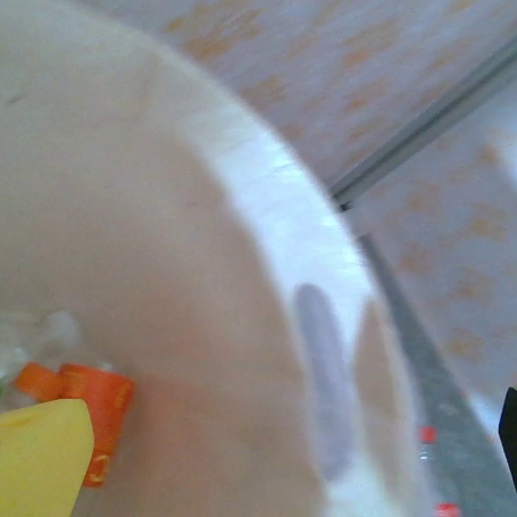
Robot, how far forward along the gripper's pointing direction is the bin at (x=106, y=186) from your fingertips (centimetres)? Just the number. 14.8
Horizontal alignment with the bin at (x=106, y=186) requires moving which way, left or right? left
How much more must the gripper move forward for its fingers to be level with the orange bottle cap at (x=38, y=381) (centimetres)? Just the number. 15.7
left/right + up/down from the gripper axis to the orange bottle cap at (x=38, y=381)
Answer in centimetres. left: 17.2 and down: 14.0
